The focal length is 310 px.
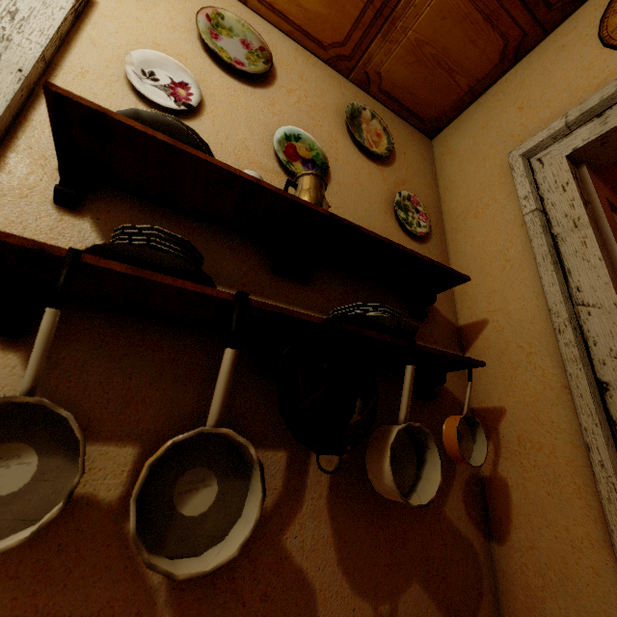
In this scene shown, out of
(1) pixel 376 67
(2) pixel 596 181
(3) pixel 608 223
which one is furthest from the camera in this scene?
(1) pixel 376 67

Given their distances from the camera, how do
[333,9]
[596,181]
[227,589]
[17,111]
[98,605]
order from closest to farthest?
[98,605] → [227,589] → [17,111] → [596,181] → [333,9]

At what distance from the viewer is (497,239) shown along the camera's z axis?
166 centimetres

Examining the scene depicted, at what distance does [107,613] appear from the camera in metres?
0.69

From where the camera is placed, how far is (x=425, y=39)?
1734mm

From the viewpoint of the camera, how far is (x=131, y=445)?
80 centimetres

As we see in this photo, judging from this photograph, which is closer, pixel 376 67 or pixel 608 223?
pixel 608 223

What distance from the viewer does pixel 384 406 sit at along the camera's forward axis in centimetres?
128

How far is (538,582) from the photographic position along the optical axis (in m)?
1.17

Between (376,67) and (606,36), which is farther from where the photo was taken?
(376,67)

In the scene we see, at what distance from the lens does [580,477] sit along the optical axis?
3.75ft

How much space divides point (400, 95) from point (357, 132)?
0.55 metres

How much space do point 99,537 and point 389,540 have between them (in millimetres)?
914

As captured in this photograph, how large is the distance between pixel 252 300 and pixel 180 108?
900 millimetres

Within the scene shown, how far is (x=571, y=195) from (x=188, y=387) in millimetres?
1785

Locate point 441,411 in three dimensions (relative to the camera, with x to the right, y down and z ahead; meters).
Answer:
(0.62, 0.48, 1.44)

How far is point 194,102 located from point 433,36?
1.44 metres

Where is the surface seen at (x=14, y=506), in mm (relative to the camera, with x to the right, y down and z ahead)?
(-529, 357, 556)

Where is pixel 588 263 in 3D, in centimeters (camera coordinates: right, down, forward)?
(116, -19, 128)

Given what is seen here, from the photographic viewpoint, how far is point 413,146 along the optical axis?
212 cm

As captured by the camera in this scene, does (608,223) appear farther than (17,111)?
Yes

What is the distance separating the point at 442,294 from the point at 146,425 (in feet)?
5.13

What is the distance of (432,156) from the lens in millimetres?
2227
